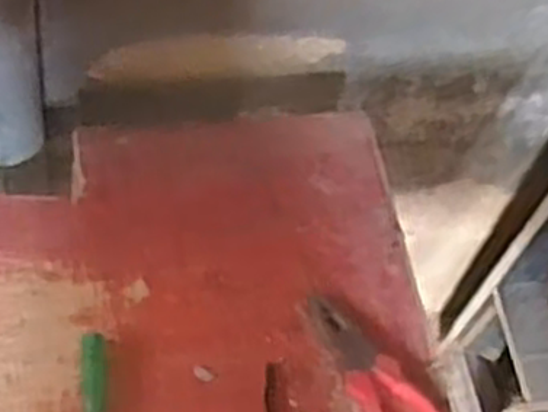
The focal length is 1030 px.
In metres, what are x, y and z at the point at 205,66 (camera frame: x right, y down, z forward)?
(-0.064, -0.129, 0.971)

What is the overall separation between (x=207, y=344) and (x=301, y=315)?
0.265 ft

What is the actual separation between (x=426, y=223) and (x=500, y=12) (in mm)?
348

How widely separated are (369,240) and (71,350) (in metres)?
0.266

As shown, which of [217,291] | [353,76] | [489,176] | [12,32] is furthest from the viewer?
[489,176]

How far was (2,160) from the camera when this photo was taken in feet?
2.890

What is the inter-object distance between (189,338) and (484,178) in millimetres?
547

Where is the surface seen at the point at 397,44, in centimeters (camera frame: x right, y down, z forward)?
(11.3, -15.0, 100.8)

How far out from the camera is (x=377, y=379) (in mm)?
826

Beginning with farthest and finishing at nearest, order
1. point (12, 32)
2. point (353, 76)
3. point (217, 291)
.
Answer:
1. point (353, 76)
2. point (217, 291)
3. point (12, 32)

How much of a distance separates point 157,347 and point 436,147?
0.491 meters

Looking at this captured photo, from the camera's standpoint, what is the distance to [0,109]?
825 millimetres

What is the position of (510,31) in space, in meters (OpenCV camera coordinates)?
(0.219, -0.162, 1.032)

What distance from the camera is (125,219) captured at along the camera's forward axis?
0.874 metres

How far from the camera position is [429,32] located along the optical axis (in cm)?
100.3

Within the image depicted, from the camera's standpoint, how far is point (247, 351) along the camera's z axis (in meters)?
0.822

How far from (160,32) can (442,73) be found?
0.302 meters

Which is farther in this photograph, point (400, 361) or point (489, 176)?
point (489, 176)

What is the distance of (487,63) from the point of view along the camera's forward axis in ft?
3.512

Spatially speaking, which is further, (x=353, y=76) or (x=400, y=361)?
(x=353, y=76)

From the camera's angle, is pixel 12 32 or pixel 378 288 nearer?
pixel 12 32

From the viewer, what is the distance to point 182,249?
86.6 cm

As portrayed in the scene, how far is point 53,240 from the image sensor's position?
84.8 centimetres
